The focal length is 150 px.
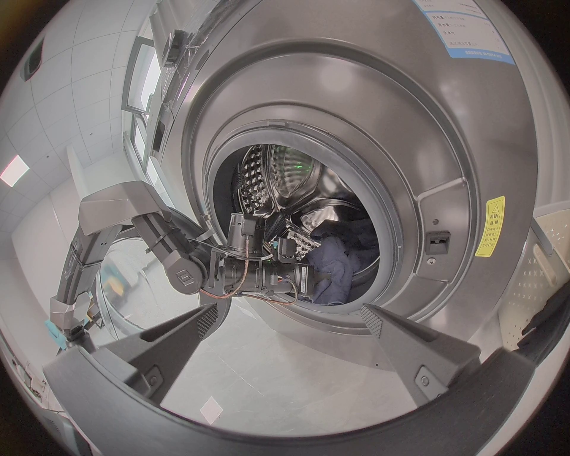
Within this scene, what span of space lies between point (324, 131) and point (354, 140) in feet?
0.081

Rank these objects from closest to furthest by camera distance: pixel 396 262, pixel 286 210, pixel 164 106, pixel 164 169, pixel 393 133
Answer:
pixel 393 133 < pixel 396 262 < pixel 164 106 < pixel 164 169 < pixel 286 210

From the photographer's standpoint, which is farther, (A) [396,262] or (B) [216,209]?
(B) [216,209]

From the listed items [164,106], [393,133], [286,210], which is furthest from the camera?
[286,210]

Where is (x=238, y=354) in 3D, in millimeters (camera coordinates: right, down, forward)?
(-201, 541, 523)

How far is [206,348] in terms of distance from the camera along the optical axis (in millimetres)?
584

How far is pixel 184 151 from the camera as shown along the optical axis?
22.4 cm

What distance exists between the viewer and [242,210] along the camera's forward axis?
1.173ft

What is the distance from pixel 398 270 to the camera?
5.31 inches

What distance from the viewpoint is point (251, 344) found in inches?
21.70

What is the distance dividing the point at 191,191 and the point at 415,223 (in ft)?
1.209

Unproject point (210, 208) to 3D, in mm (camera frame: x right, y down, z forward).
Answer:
(-142, -35, 274)

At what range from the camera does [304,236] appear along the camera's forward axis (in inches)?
22.33

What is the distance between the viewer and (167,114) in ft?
0.599

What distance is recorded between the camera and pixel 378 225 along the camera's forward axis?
0.408 feet

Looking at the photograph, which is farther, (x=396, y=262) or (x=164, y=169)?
(x=164, y=169)

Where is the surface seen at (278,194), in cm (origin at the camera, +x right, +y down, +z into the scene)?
(-2.8, -12.4, 57.6)

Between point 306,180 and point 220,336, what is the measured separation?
81.6cm

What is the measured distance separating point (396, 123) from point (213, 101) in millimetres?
191

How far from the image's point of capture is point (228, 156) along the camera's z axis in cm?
17.7

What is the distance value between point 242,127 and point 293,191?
0.391 metres

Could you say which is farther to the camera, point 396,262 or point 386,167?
point 396,262

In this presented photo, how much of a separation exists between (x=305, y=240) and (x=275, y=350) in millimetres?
443
